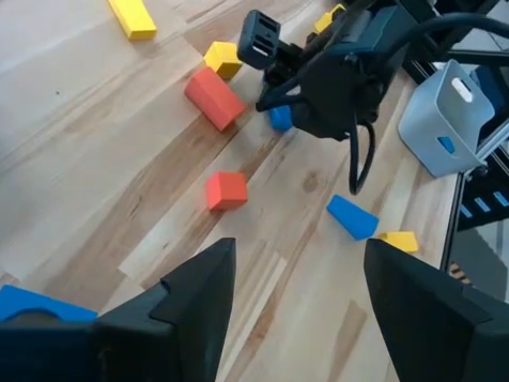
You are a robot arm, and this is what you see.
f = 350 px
Switching sharp focus from the red-orange block at (x=210, y=92) to the blue arch block at (x=14, y=301), should the focus distance move farther or nearer?
nearer
Which way would a fan aimed from the blue arch block at (x=14, y=301) at the red-orange block at (x=210, y=92) push the air, right or left as seen by the camera?
right
To crop this photo so the small yellow block at (x=402, y=237) stays in but the blue arch block at (x=14, y=301) is cut off, which side should I trim from, left or right?
left
Would sliding the red-orange block at (x=210, y=92) a little rightward in the image bring it nearer to the small yellow block at (x=402, y=237)?
yes
A shout from the camera bounces off each object. Which of the blue arch block at (x=14, y=301) or the red-orange block at (x=210, y=92) sends its echo back slower?
the red-orange block
